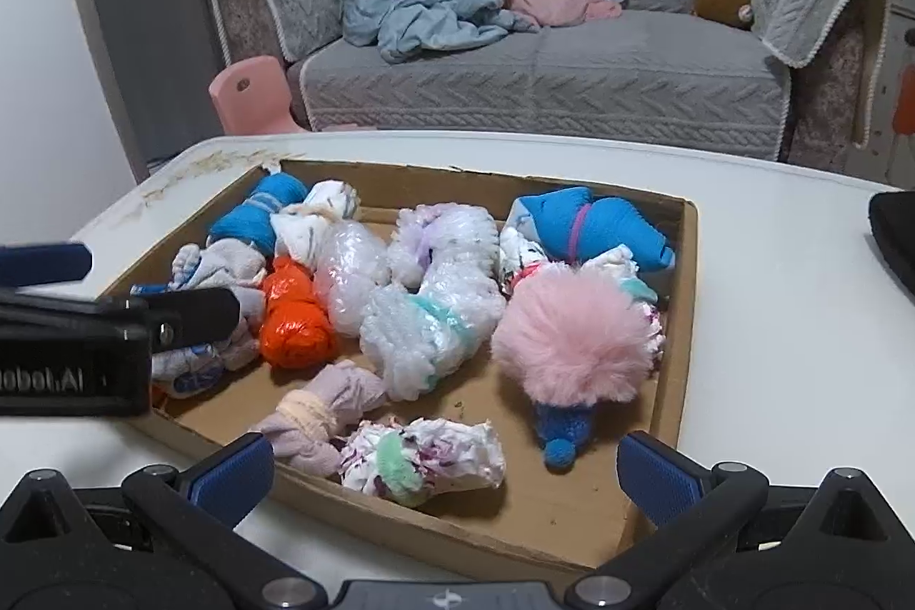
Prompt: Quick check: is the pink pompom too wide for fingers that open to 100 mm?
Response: Nope.

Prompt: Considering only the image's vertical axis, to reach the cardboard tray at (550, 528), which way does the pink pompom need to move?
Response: down

